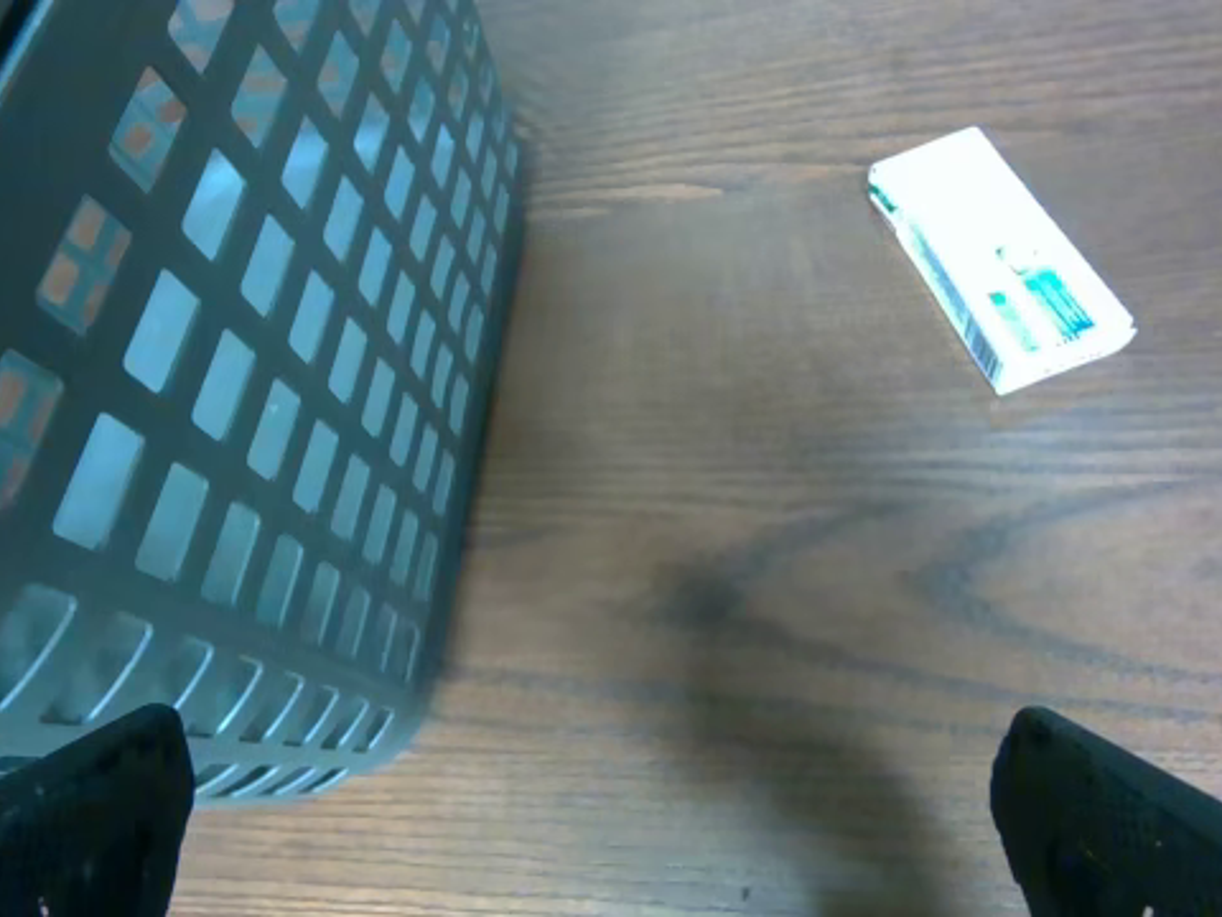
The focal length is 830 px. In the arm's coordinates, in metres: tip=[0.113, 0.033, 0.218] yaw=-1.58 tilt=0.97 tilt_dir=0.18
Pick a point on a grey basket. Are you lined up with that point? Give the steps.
Grey basket: at (230, 383)
Where the gripper would land, going straight down: (755, 851)
Offset right in the picture: about -0.098 m
Offset up in the picture: about 0.091 m
Picture right, in the arm's axes = (cos(yaw), sin(yaw)) = (cos(-1.58), sin(-1.58)) = (-0.009, -1.000)
Picture up, in the arm's axes = (-sin(yaw), cos(yaw)) = (1.000, -0.009)
Move = offset right * picture right + offset up * picture up = -0.098 * (-0.009, -1.000) + 0.091 * (1.000, -0.009) = (0.092, 0.097) m
Goal = tip + move = (0.113, 0.033) + (0.092, 0.097) = (0.205, 0.130) m
Length of the move = sqrt(0.092^2 + 0.097^2) = 0.134 m
Lined up (within 0.02 m)? 0.134 >= 0.02, so no
